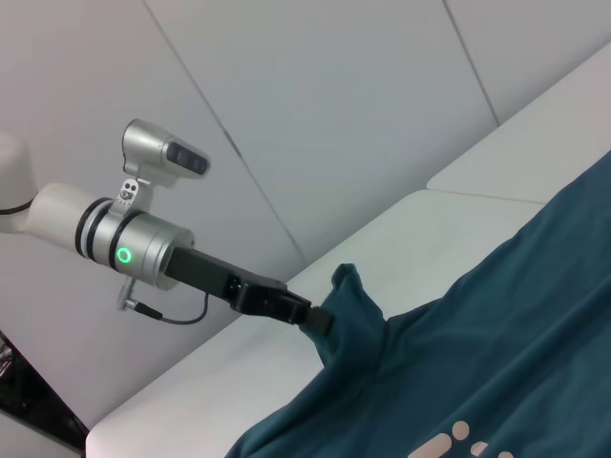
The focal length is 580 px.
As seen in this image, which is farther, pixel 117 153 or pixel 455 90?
pixel 455 90

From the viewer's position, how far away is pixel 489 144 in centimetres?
88.3

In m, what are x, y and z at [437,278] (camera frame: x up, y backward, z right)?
(-0.051, -0.635, 0.139)

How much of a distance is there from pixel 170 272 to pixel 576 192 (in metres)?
0.430

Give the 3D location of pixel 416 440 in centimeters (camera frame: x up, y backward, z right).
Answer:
(-15.7, -43.8, 8.0)

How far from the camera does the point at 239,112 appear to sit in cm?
83.0

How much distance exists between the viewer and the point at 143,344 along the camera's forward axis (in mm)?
824

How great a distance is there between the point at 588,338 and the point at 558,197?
0.743 ft

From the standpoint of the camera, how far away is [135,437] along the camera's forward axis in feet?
2.312

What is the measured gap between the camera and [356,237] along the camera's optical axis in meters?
0.856

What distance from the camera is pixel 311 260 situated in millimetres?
914

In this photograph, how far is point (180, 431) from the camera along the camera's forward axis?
2.154 ft

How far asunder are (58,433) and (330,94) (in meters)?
1.354

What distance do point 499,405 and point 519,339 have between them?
0.219 feet

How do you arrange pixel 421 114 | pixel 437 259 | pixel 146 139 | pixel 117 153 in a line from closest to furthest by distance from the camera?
1. pixel 146 139
2. pixel 437 259
3. pixel 117 153
4. pixel 421 114

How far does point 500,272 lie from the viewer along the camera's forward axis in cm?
57.1

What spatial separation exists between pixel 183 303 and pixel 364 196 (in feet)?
1.057

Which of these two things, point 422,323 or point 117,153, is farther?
point 117,153

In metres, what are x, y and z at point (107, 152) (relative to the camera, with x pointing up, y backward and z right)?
(0.106, -0.780, -0.272)

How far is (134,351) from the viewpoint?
0.818m

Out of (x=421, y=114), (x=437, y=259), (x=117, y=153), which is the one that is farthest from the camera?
(x=421, y=114)

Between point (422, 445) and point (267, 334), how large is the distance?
35.0cm

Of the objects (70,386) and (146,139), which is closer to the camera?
(146,139)
